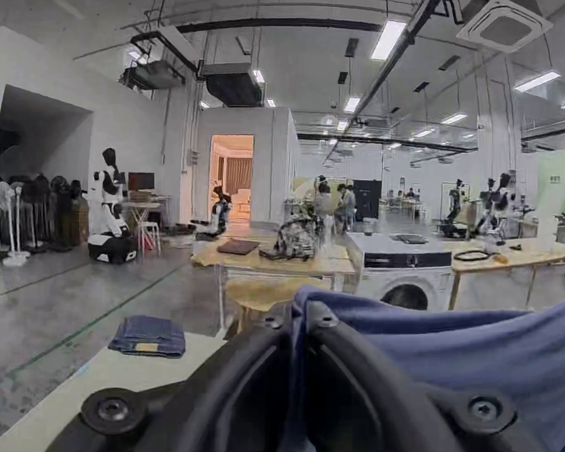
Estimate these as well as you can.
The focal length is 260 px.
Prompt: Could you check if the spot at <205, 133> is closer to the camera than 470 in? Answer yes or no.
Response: Yes.

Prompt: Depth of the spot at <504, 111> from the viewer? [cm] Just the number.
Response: 460.5

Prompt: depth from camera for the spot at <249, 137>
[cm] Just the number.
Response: 617.6

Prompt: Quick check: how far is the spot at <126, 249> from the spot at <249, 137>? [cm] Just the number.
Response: 417.3

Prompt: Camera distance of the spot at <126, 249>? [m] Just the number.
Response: 3.148

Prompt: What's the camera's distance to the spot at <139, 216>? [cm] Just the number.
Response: 400.2

